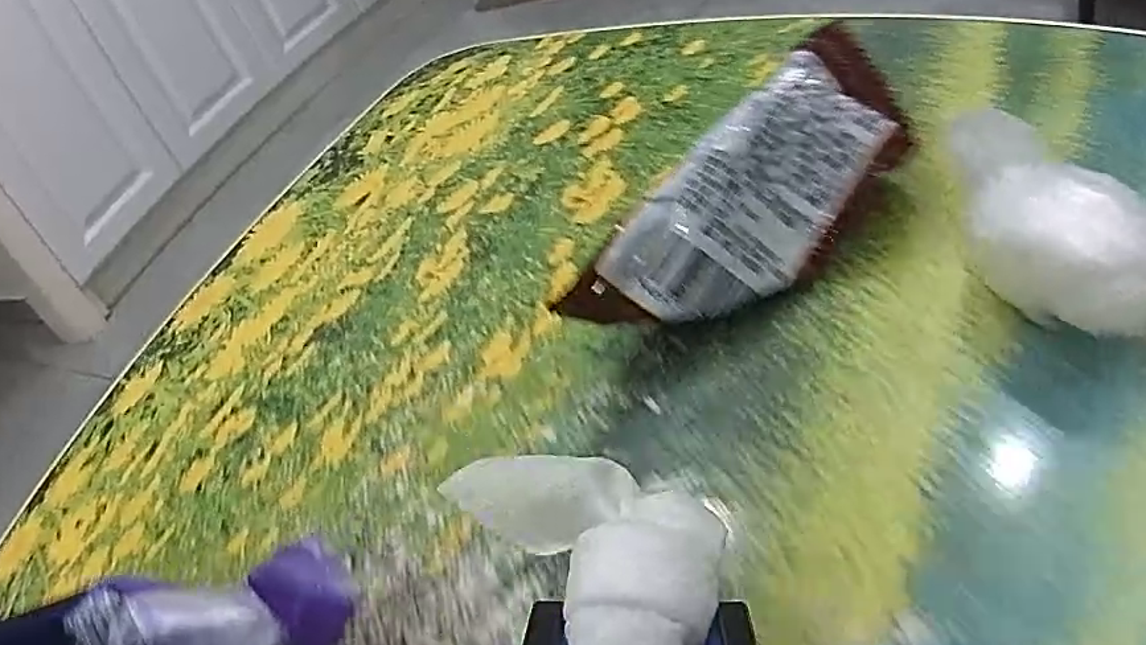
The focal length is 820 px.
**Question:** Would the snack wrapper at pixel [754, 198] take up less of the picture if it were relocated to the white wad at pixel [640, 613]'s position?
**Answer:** no

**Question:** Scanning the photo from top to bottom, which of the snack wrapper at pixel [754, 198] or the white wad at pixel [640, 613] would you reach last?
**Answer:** the white wad

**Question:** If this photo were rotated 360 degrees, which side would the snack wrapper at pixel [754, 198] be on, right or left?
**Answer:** right

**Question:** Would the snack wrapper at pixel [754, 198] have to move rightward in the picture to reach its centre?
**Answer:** no

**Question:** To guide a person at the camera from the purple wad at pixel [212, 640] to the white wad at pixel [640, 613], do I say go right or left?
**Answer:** right

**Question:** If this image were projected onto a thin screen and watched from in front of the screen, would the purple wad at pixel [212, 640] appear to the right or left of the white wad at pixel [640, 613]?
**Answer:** left

